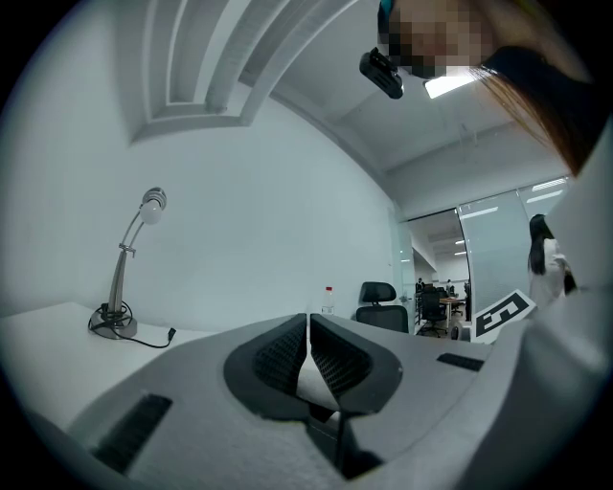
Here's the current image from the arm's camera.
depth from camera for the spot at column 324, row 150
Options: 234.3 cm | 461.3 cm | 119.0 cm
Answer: 119.0 cm
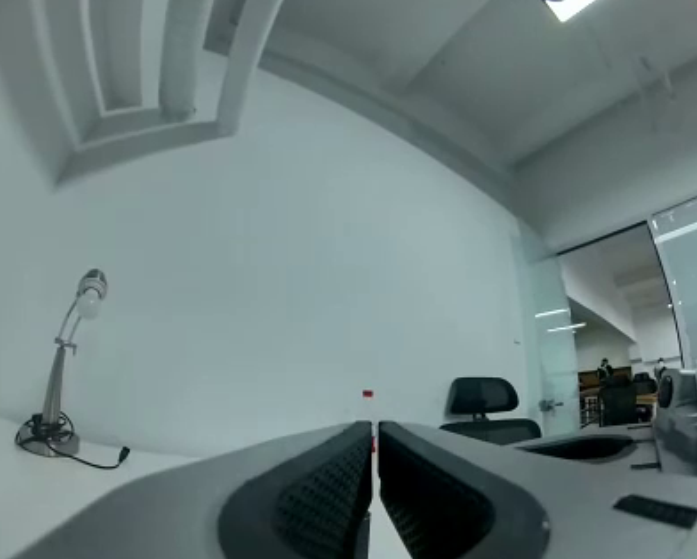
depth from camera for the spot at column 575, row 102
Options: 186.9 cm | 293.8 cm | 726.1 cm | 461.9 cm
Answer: 186.9 cm
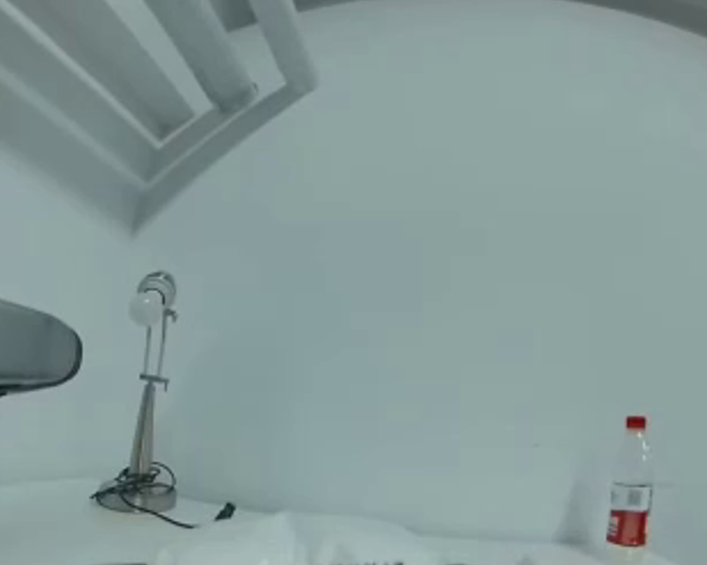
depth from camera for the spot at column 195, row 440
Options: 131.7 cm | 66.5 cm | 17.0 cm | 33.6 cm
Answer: 66.5 cm
